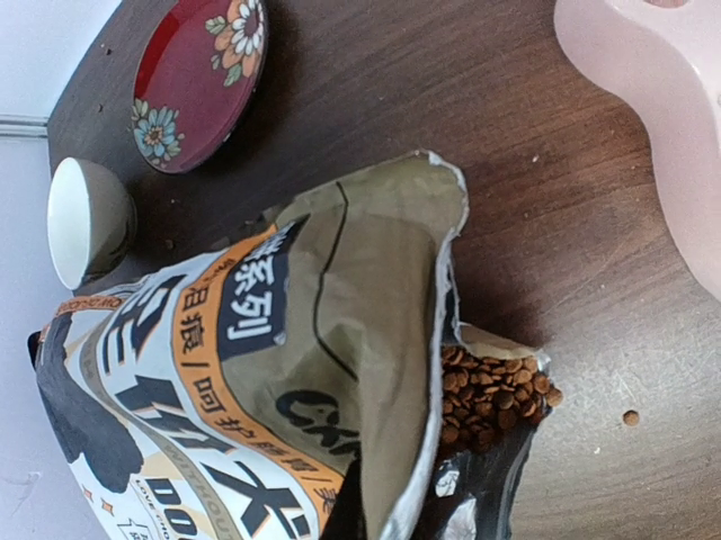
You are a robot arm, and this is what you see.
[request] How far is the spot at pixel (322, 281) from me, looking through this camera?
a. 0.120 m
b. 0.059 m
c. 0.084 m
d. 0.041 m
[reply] c
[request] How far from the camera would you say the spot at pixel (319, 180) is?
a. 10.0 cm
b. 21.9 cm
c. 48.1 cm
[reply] b
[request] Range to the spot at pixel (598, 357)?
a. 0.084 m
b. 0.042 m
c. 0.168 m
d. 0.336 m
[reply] c
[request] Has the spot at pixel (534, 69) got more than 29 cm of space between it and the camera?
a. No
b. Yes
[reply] a
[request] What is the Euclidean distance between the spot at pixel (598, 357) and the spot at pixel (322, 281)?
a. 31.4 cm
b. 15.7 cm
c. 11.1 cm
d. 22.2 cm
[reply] b
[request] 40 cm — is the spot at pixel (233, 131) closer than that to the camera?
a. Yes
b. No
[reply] a
